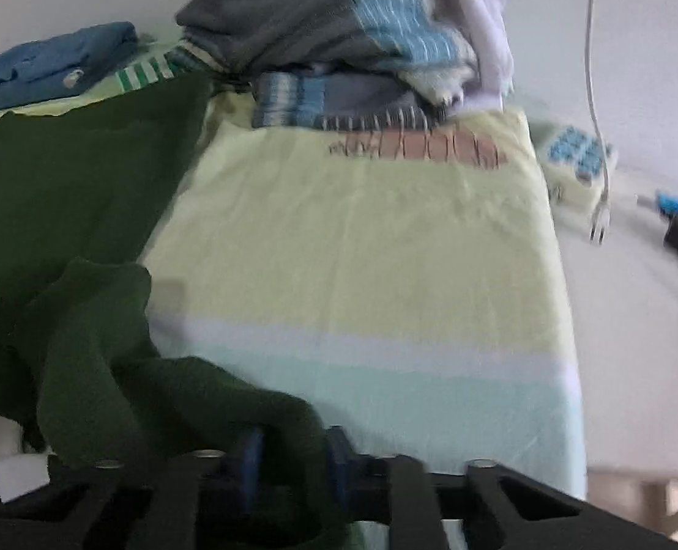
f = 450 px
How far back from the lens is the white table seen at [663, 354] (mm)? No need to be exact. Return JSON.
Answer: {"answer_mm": 351}
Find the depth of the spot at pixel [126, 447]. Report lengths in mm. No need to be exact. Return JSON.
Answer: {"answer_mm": 123}
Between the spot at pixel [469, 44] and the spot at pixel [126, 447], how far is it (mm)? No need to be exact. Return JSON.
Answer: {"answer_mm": 388}
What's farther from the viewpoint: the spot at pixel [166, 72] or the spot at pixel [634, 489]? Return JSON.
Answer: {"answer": "spot at pixel [166, 72]"}
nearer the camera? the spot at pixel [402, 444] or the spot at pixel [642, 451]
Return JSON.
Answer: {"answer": "spot at pixel [402, 444]"}
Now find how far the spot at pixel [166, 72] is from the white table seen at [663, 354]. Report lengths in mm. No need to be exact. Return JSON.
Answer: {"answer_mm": 567}
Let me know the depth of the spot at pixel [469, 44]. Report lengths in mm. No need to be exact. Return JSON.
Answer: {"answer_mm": 351}
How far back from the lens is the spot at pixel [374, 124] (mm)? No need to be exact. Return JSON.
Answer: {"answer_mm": 347}
